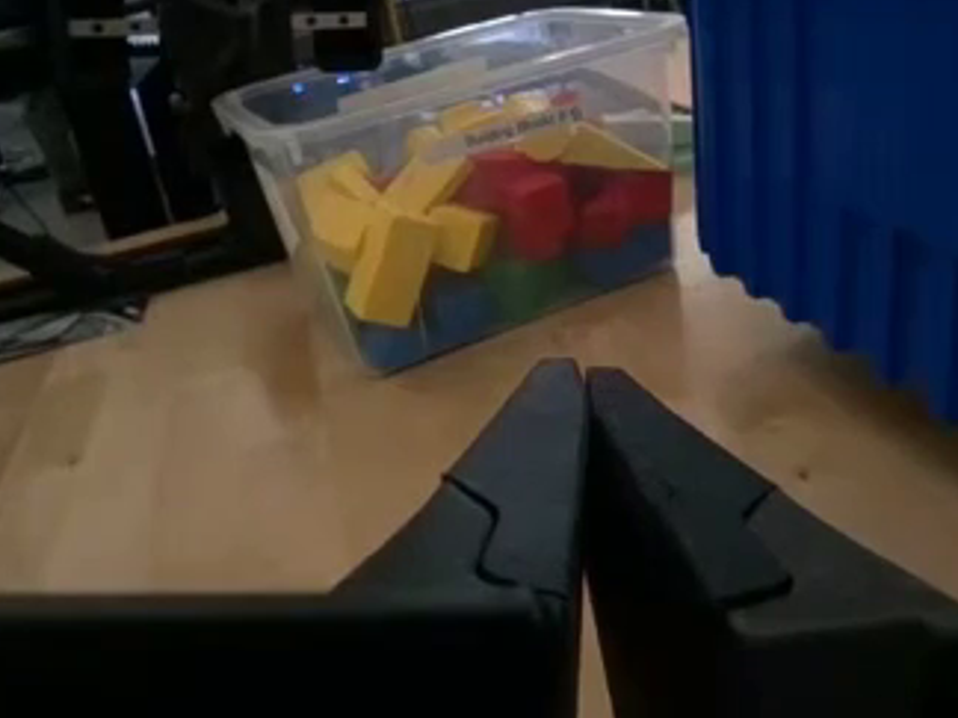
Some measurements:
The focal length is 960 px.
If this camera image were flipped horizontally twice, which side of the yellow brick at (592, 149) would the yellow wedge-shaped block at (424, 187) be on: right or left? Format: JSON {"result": "left"}
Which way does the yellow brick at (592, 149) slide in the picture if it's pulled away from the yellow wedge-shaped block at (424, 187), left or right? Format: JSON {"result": "right"}
